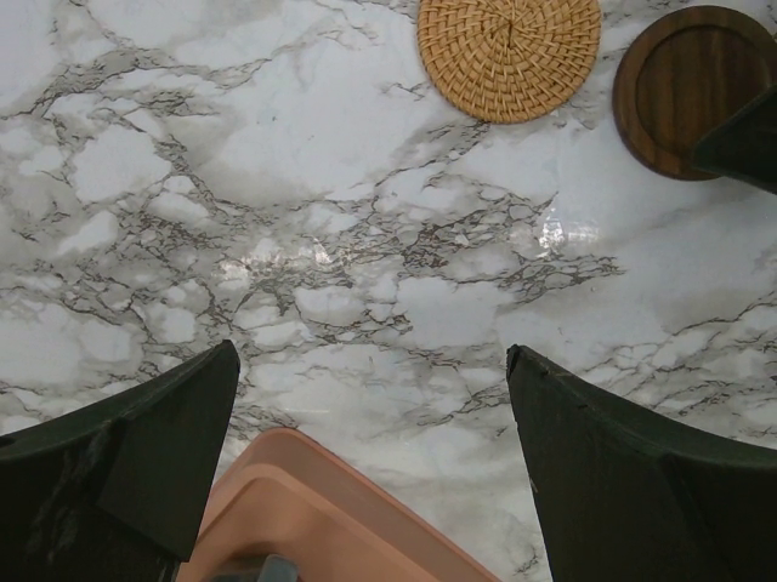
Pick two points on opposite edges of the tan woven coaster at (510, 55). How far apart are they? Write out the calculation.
Actual size: about 9.1 cm
Edges: (423, 62), (594, 62)
Size in pixels = 594 - 423 = 171 px
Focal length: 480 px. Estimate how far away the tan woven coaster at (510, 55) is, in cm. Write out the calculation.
Depth = focal length * actual size / size in pixels = 480 * 9.1 / 171 = 25.5 cm
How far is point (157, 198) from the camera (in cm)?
27.2
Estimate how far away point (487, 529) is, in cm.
28.0
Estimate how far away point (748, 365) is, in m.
0.27
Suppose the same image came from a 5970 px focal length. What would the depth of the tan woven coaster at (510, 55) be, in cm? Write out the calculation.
Depth = focal length * actual size / size in pixels = 5970 * 9.1 / 171 = 317.7 cm
